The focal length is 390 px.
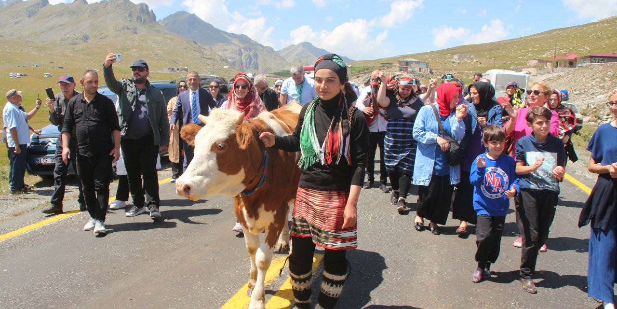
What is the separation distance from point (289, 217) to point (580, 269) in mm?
3754

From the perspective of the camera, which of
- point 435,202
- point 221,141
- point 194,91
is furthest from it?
point 194,91

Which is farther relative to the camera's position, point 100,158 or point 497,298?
point 100,158

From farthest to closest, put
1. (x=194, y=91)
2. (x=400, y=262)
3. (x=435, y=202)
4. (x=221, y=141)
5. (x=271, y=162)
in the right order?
(x=194, y=91) > (x=435, y=202) > (x=400, y=262) > (x=271, y=162) > (x=221, y=141)

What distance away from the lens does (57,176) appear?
6070 millimetres

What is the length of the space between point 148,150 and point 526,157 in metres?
4.97

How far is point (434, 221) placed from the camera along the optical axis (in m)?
5.27

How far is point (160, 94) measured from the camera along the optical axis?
5.98m

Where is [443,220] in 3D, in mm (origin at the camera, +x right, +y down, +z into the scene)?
(1801, 877, 5199)

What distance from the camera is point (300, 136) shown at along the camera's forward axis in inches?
122

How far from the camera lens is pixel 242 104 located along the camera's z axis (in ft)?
15.1

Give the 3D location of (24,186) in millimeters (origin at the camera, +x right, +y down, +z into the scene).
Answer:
(-5412, 612, 7445)

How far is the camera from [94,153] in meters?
5.15

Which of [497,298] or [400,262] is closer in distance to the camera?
[497,298]

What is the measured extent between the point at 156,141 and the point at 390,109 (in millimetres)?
3669

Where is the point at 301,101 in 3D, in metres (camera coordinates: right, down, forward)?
(-0.13, -0.96, 7.00)

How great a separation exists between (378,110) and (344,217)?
4413 mm

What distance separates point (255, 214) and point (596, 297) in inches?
117

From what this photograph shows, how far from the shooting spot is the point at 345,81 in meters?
2.96

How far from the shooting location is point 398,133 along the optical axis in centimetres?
630

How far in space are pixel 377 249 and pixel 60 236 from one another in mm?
4050

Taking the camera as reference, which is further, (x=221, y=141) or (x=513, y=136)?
(x=513, y=136)

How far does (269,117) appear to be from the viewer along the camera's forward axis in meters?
4.10
